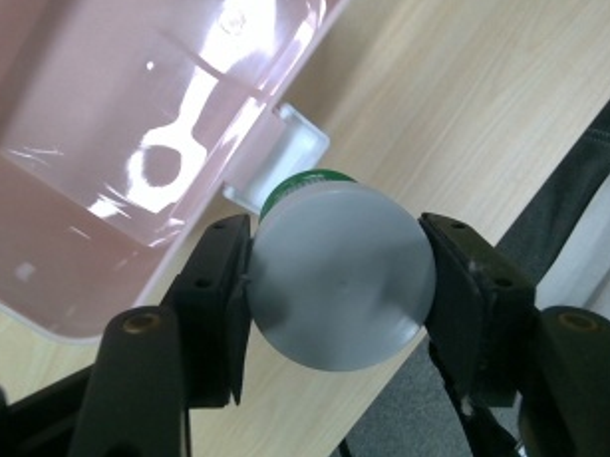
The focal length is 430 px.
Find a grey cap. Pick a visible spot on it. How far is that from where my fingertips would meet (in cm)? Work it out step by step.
Where the fingertips would meet: pixel (331, 249), depth ≈ 11.4 cm
Grey cap: pixel (340, 271), depth ≈ 9.0 cm
Ahead = object depth - fingertip depth = 9.0 - 11.4 = -2.4 cm
Right of the fingertips ≈ 0.0 cm
Down from the fingertips ≈ 0.3 cm
Distance = √(ahead² + right² + down²) = √((-2.4)² + 0.0² + 0.3²) = 2.4 cm
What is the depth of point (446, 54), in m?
0.29
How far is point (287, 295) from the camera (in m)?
0.09
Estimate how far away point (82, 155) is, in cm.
28.2
